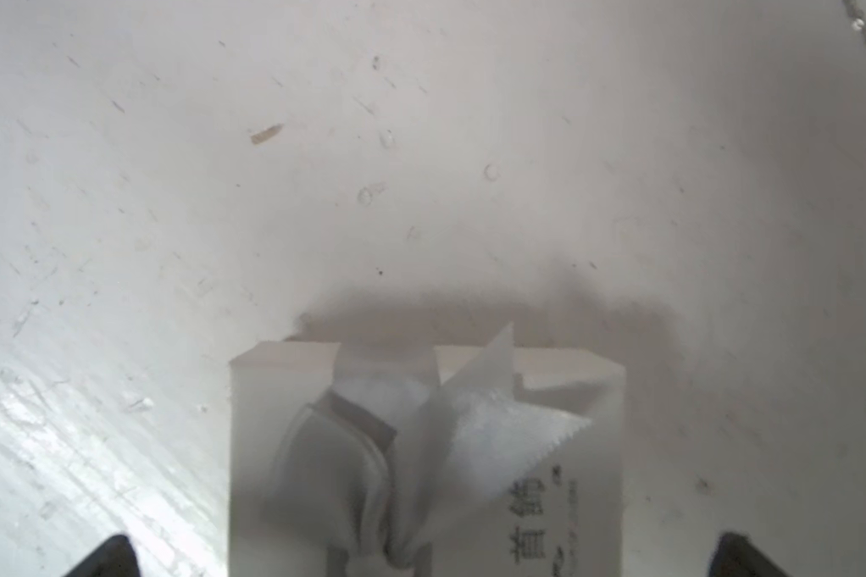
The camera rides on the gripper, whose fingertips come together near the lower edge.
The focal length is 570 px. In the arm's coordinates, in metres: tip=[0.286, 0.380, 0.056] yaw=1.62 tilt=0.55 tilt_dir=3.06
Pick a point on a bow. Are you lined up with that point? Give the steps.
Bow: at (330, 479)
Where the gripper would land: (426, 549)
Error right in the image ≈ -0.017 m
Error up in the image ≈ 0.011 m
Image right, in the arm's axes = (cos(yaw), sin(yaw)) = (cos(1.62), sin(1.62)) = (-0.049, 0.999)
Image up, in the arm's axes = (-sin(yaw), cos(yaw)) = (-0.999, -0.049)
Move = error right × image right + error up × image up = -0.017 × (-0.049, 0.999) + 0.011 × (-0.999, -0.049) = (-0.010, -0.018) m
New position = tip + move = (0.286, 0.380) + (-0.010, -0.018) = (0.276, 0.362) m
Distance to move = √((-0.010)² + (-0.018)²) = 0.021 m
Lined up (within 0.02 m)? 0.021 ≥ 0.02, so no
